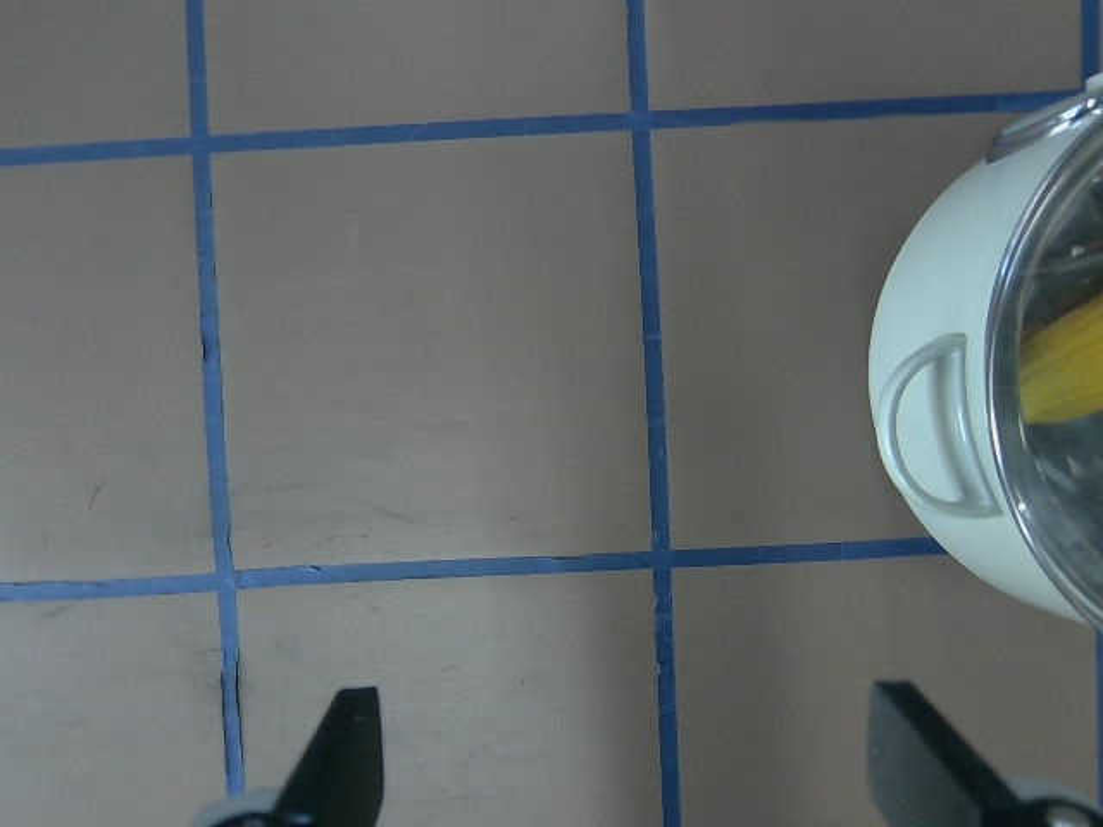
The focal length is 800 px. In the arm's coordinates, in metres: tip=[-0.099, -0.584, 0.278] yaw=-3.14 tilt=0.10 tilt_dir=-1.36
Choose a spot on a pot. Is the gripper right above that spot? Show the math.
Pot: pixel (940, 422)
Where the gripper would land: (590, 517)
Error right in the picture ≈ 0.138 m
Error up in the picture ≈ 0.052 m
Picture right, in the arm's axes = (cos(yaw), sin(yaw)) = (cos(-3.14), sin(-3.14)) = (-1.000, -0.002)
Picture up, in the arm's axes = (-sin(yaw), cos(yaw)) = (0.002, -1.000)
Move = error right × picture right + error up × picture up = 0.138 × (-1.000, -0.002) + 0.052 × (0.002, -1.000) = (-0.138, -0.052) m
Target = tip + move = (-0.099, -0.584) + (-0.138, -0.052) = (-0.237, -0.636) m
Distance to move = √((-0.138)² + (-0.052)²) = 0.147 m
Lined up (within 0.02 m)? 0.147 ≥ 0.02, so no
